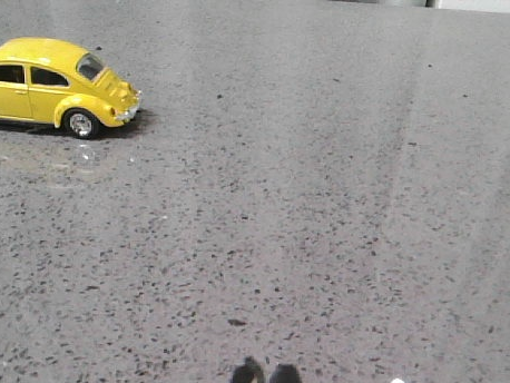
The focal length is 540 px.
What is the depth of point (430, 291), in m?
0.214
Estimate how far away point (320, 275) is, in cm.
21.7
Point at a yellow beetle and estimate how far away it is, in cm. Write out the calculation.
Pixel: (32, 88)
Edge pixels: (30, 123), (38, 38)
Apparent size = √((38 - 30)² + (123 - 38)²) = 85 px
Physical size ≈ 4.5 cm
Distance = focal length × physical size / apparent size = 540 × 4.5 / 85 = 28.6 cm
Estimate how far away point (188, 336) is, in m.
0.186
